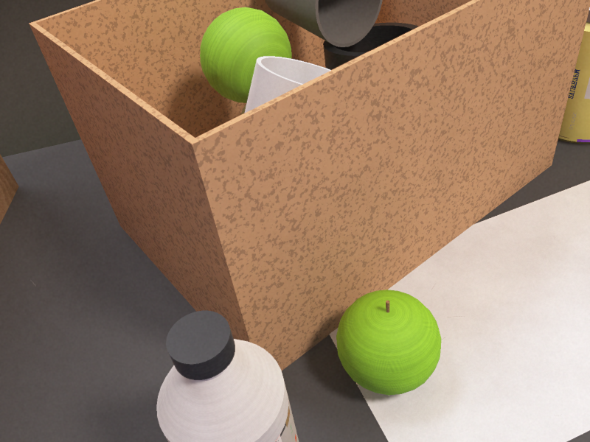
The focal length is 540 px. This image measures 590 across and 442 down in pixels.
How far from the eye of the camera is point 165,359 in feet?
1.443

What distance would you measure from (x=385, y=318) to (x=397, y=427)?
80mm

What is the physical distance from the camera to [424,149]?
39.9cm

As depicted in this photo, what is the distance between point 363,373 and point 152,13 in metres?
0.360

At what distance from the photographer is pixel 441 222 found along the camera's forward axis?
470mm

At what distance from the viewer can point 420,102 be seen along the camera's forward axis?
14.51 inches

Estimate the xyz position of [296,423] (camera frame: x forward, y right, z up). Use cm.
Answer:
(38.5, 0.1, -14.5)

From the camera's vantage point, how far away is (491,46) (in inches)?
15.41

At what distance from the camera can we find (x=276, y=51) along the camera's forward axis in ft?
1.430

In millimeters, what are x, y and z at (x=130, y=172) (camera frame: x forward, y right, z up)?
(406, -124, 36)

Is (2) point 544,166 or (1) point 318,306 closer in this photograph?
(1) point 318,306

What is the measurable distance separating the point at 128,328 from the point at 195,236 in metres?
0.167

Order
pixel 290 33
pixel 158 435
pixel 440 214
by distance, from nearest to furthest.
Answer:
1. pixel 158 435
2. pixel 440 214
3. pixel 290 33

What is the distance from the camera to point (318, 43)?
0.625m

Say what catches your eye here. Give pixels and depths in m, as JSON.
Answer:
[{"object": "bottle", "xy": [221, 387], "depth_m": 0.253}]

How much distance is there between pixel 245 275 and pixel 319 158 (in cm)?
8.7

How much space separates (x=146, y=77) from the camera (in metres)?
0.511

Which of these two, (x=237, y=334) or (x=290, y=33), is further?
(x=290, y=33)
